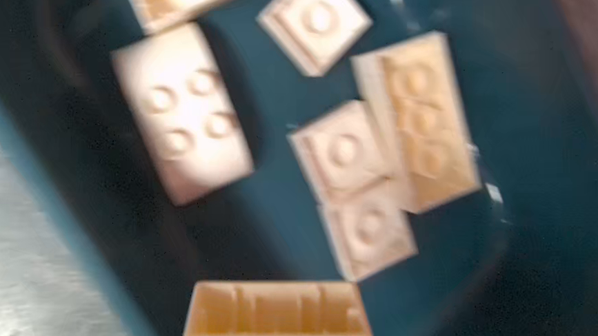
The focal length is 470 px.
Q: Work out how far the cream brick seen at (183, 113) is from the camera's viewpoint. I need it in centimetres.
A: Looking through the camera, the cream brick seen at (183, 113) is about 17.4 centimetres away.
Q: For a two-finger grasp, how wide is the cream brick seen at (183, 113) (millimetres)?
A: To fit around the cream brick seen at (183, 113), the fingers should spread 35 millimetres.
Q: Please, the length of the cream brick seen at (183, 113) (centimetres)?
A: Along its longest axis, the cream brick seen at (183, 113) measures 6.1 centimetres.
